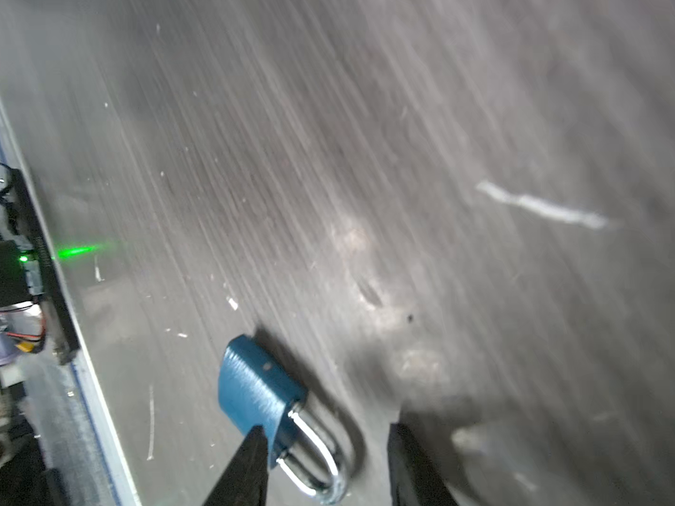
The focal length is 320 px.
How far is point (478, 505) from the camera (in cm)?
8.5
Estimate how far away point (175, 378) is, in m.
0.19
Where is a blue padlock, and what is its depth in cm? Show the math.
Pixel: (259, 395)
Opposite edges: (226, 351), (341, 497)
Apparent size = √((341 - 226)² + (497 - 351)²) = 186 px
Physical size ≈ 6.6 cm
Depth = focal length × physical size / apparent size = 320 × 6.6 / 186 = 11.4 cm
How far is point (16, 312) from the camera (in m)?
0.37
